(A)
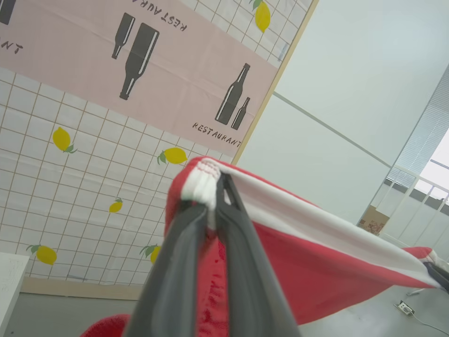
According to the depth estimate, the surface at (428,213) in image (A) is 299.1 cm from the camera.
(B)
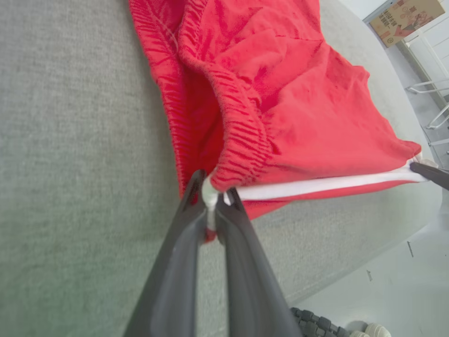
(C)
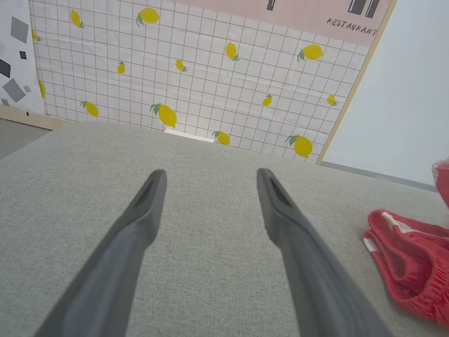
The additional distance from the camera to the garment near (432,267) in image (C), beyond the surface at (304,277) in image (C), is 15.8 cm.
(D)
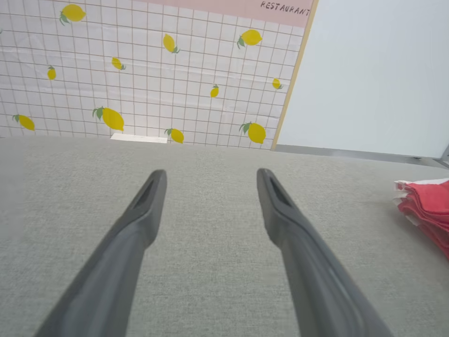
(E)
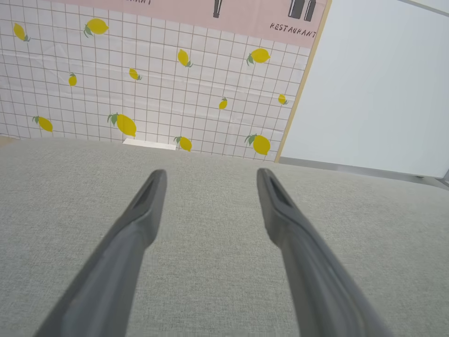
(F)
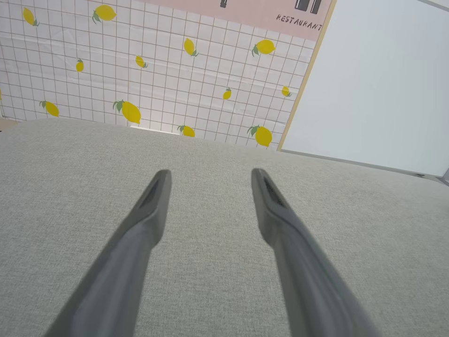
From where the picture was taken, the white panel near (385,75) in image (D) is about 106.3 cm away.
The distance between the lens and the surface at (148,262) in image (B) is 11.0 cm.
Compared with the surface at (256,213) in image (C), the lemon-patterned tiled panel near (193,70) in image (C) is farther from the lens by 54.4 cm.
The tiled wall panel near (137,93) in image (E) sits 84.9 cm from the camera.
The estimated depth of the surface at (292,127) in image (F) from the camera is 116.3 cm.
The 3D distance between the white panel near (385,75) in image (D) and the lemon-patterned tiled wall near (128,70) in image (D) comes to 110.9 cm.
